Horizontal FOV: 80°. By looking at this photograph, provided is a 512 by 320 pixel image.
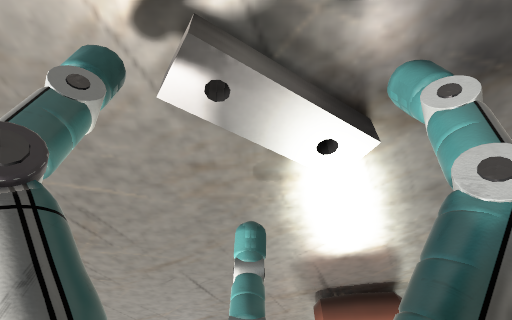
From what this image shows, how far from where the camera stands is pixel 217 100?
13.1 cm

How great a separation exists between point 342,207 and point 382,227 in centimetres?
4.5

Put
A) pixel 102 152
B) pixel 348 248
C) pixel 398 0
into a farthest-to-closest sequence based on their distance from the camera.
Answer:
pixel 348 248 > pixel 102 152 > pixel 398 0

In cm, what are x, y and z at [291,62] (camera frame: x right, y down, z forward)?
(1.6, -4.3, 13.7)

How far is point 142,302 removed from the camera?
33.6 cm

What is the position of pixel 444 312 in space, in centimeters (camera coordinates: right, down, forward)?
(2.9, 2.3, 4.7)

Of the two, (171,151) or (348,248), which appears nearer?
(171,151)

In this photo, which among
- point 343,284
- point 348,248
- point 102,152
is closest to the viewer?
point 102,152

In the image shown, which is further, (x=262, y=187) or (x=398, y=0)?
(x=262, y=187)

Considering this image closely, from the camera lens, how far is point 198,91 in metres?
0.13

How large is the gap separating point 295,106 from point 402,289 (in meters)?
0.28

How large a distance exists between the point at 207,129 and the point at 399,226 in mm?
168

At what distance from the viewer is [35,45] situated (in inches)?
5.10

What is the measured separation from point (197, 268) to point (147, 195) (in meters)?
0.11

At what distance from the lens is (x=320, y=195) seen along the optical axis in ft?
0.68

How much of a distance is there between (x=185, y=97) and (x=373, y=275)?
261 mm

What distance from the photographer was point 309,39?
0.13 m

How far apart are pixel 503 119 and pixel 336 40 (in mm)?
106

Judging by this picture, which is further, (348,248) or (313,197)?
(348,248)

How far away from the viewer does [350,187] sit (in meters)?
0.20

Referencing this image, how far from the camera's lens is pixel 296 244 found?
252mm

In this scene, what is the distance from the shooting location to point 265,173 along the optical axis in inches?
7.47

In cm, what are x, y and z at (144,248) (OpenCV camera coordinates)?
(-9.1, 7.2, 25.2)
